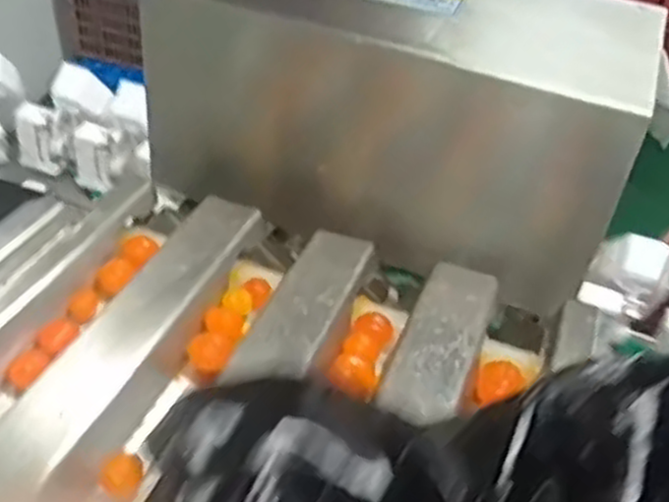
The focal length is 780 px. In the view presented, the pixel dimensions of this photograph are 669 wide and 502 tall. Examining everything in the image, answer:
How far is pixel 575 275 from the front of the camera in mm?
734

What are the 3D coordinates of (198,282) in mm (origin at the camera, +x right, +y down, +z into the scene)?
(-102, 23, 582)

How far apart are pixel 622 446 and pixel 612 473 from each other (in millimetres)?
10

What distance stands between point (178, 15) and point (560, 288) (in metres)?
0.428

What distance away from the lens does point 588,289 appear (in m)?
0.943

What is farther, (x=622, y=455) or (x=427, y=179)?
(x=427, y=179)

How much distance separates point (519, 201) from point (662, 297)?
0.312 meters

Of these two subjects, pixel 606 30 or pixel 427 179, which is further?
pixel 427 179

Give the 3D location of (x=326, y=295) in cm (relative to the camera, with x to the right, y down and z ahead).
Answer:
(-0.6, 3.3, 57.7)

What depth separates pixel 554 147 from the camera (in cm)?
66.2

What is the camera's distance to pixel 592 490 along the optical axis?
0.273m

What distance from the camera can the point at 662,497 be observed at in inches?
10.30

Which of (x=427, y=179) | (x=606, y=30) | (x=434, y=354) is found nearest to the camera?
(x=434, y=354)

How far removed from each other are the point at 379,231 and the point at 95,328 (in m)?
0.322

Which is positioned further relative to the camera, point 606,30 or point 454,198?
point 454,198

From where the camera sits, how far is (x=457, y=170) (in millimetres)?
725

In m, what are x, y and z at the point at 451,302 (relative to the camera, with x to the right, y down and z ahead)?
(0.084, 0.038, 0.569)

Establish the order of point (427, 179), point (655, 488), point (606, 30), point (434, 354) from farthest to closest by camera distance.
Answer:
point (427, 179), point (606, 30), point (434, 354), point (655, 488)

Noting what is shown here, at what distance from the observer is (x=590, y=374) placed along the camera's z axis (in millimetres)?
302

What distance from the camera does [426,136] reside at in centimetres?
70.8

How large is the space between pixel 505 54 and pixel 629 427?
420 mm

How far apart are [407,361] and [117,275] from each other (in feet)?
0.789

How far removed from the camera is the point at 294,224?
0.815 meters
